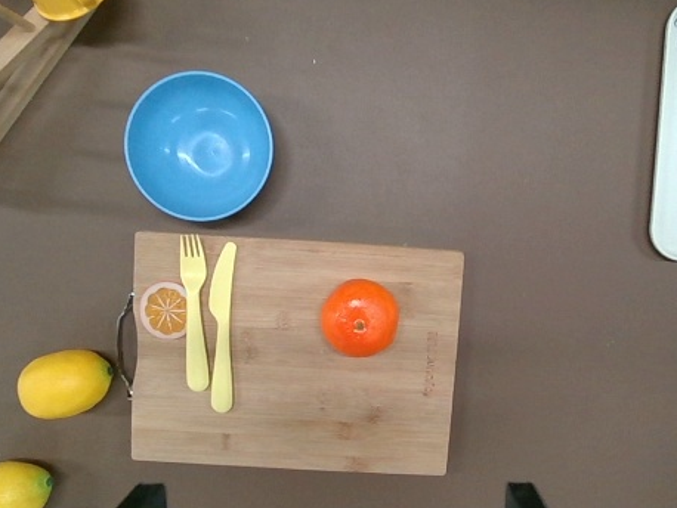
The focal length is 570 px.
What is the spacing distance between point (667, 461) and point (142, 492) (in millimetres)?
633

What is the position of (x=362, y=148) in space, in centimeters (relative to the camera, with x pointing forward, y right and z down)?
(58.6, 2.6, -10.7)

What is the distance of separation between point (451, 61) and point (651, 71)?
0.207 metres

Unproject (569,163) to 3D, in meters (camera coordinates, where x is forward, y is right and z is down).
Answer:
(0.581, 0.239, -0.094)

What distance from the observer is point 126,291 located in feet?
1.966

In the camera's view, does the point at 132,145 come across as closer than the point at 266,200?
Yes

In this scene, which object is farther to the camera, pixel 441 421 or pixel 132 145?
pixel 441 421

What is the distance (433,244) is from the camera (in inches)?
23.19

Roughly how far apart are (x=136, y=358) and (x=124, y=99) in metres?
0.260

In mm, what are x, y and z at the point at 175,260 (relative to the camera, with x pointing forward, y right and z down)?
(581, -161, 7)

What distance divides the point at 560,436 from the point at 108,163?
0.552 meters

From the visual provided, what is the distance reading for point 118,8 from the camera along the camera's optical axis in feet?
1.924

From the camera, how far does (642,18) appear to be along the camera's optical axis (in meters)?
0.571

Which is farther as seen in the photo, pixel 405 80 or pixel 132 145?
pixel 405 80

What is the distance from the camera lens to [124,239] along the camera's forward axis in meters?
0.596

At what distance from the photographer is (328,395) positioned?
0.587 metres

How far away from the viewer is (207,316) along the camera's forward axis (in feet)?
1.912

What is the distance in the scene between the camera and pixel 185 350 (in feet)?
1.924

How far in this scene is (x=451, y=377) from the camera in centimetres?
58.2

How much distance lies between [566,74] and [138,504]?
575 millimetres

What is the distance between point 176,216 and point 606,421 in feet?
1.615
